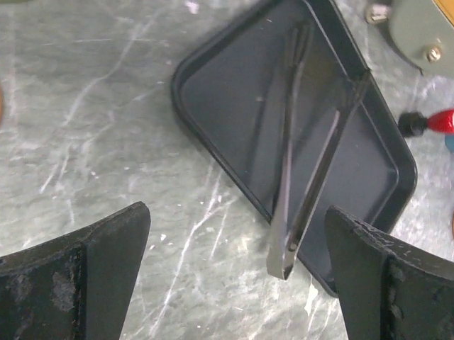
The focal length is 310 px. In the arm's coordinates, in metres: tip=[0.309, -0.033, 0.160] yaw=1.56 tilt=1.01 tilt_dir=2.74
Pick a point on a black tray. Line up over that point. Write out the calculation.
Black tray: at (227, 86)
Going straight down, the gripper lands at: (155, 192)
Gap right in the image ~ 0.070 m
Gap up in the image ~ 0.107 m
Image right, in the arm's axes = (cos(yaw), sin(yaw)) = (cos(1.56), sin(1.56)) = (0.011, 1.000)
Image up, in the arm's axes = (-sin(yaw), cos(yaw)) = (-1.000, 0.011)
Move = gap right * image right + gap up * image up = 0.070 * (0.011, 1.000) + 0.107 * (-1.000, 0.011) = (-0.106, 0.071) m
Target = tip + move = (0.309, -0.033) + (-0.106, 0.071) = (0.203, 0.038) m
Length of the move = sqrt((-0.106)**2 + 0.071**2) = 0.128 m
Lined up already (within 0.02 m)? 0.128 >= 0.02, so no
